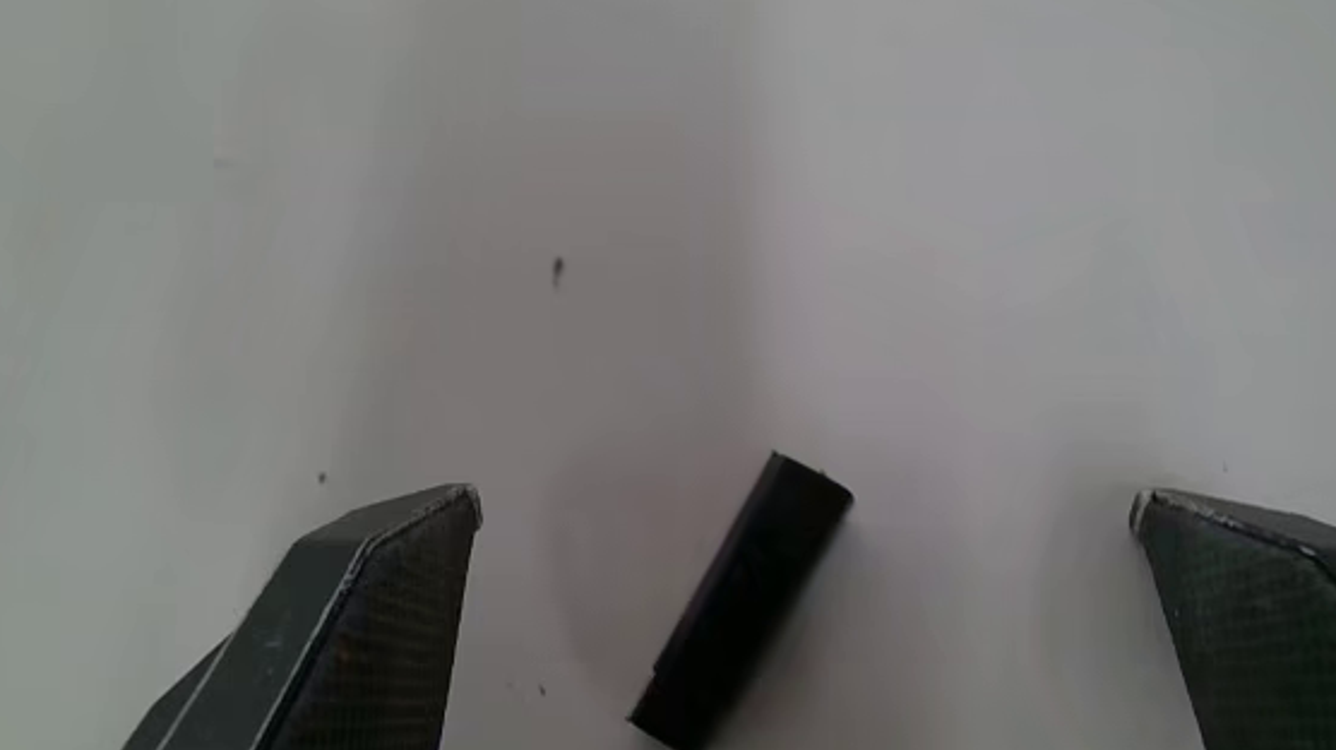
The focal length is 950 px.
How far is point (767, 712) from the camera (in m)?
0.105
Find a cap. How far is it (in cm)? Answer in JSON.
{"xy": [741, 606], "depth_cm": 10.6}
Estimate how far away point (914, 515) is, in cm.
10.9
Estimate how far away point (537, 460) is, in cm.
11.5
